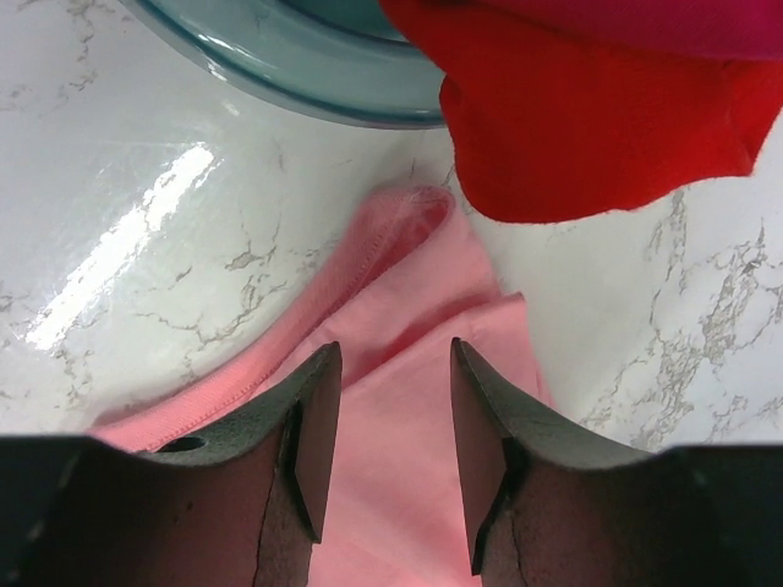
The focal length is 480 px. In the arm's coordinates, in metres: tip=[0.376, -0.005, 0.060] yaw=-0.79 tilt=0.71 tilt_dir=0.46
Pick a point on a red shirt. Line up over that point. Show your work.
Red shirt: at (587, 110)
Going straight down, the gripper lands at: (372, 329)
Error right in the picture ≈ 0.022 m
Error up in the picture ≈ 0.064 m
Picture right, in the arm's axes = (cos(yaw), sin(yaw)) = (cos(-0.79), sin(-0.79)) = (0.704, -0.710)
Picture up, in the arm's axes = (-sin(yaw), cos(yaw)) = (0.710, 0.704)
Move = error right · picture right + error up · picture up = 0.022 · (0.704, -0.710) + 0.064 · (0.710, 0.704) = (0.061, 0.029) m
Goal = tip + move = (0.376, -0.005) + (0.061, 0.029) = (0.437, 0.024) m
Length of the move = √(0.061² + 0.029²) = 0.068 m
Lined up to begin with (within 0.02 m)? 0.068 ≥ 0.02, so no
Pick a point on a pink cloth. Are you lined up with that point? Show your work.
Pink cloth: at (404, 477)
Going straight down, the gripper lands at: (372, 329)
Error right in the picture ≈ 0.012 m
Error up in the picture ≈ -0.064 m
Picture right, in the arm's axes = (cos(yaw), sin(yaw)) = (cos(-0.79), sin(-0.79)) = (0.704, -0.710)
Picture up, in the arm's axes = (-sin(yaw), cos(yaw)) = (0.710, 0.704)
Move = error right · picture right + error up · picture up = 0.012 · (0.704, -0.710) + (-0.064) · (0.710, 0.704) = (-0.037, -0.054) m
Goal = tip + move = (0.376, -0.005) + (-0.037, -0.054) = (0.339, -0.059) m
Length of the move = √((-0.037)² + (-0.054)²) = 0.065 m
Lined up (within 0.02 m)? 0.065 ≥ 0.02, so no
